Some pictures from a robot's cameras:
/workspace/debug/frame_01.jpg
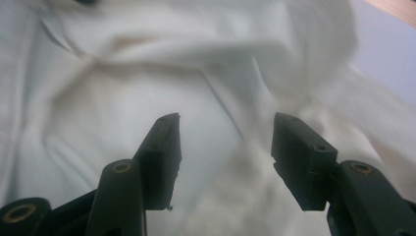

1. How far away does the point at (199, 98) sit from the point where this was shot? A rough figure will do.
Estimated at 19 centimeters.
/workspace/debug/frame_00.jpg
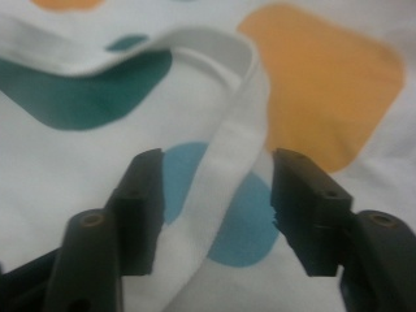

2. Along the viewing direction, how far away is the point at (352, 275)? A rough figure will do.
Approximately 7 centimeters.
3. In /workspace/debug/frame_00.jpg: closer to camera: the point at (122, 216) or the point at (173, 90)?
The point at (122, 216) is the nearer one.
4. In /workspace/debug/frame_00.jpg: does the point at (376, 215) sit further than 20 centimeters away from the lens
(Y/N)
N
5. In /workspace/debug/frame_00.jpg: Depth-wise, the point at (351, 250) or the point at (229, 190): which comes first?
Going with the point at (351, 250).
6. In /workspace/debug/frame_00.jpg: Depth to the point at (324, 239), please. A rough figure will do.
Maybe 7 centimeters.
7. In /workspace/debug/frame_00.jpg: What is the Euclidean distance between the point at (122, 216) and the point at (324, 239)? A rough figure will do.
It's about 5 centimeters.
